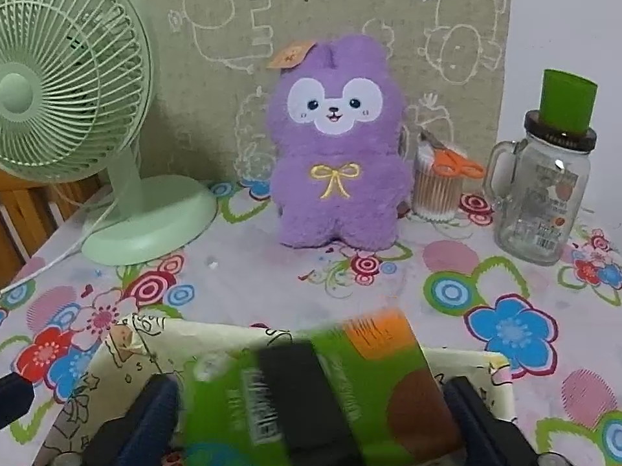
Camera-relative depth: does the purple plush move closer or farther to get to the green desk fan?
closer
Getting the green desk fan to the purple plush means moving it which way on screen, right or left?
right
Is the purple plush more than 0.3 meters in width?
no
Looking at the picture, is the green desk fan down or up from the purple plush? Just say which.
up
